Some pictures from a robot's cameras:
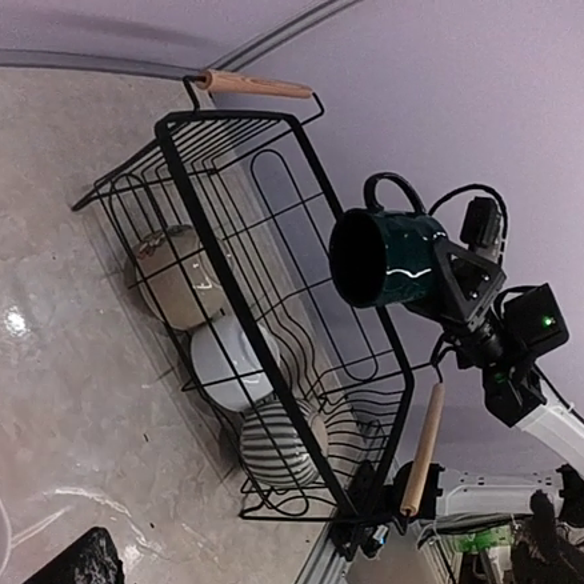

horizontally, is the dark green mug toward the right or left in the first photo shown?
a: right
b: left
a
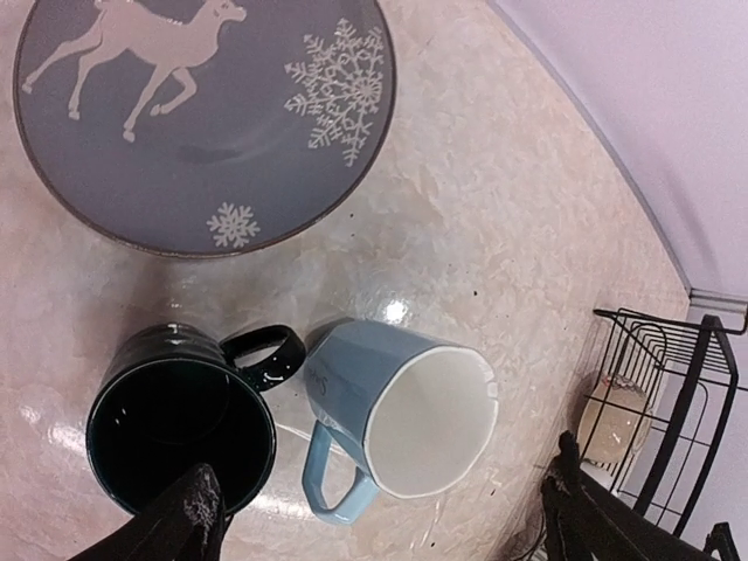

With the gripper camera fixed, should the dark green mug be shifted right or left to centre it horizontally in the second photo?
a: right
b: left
a
